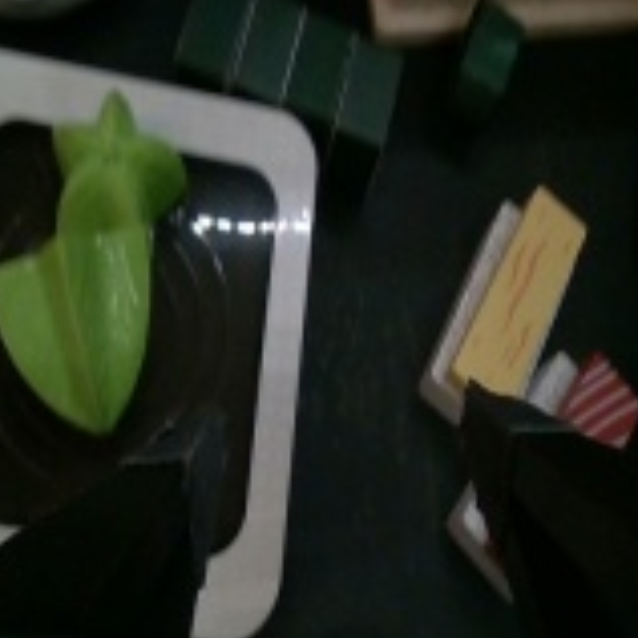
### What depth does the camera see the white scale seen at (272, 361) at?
0.228 meters

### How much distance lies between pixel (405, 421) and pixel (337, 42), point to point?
0.119 meters

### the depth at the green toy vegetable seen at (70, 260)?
0.186 meters

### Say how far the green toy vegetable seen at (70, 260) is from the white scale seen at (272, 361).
0.074 meters

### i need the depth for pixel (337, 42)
0.259 meters

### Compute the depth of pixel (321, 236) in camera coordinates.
0.276 meters

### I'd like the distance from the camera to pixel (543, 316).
0.246 meters

